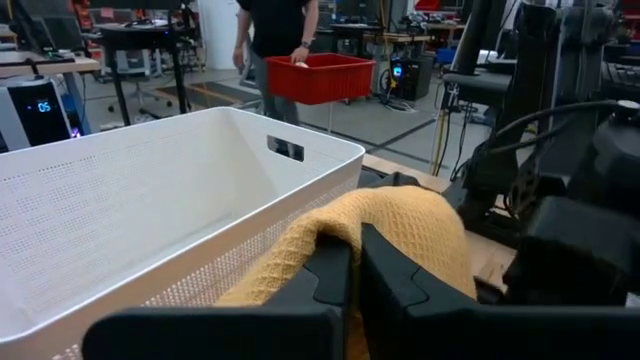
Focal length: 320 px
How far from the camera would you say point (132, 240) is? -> About 18.3 in.
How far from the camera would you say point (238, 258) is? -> About 10.9 in.
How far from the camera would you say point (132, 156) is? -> About 17.7 in.
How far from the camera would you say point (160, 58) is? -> About 145.2 in.
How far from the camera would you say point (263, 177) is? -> About 21.5 in.
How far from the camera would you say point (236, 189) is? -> About 22.7 in.
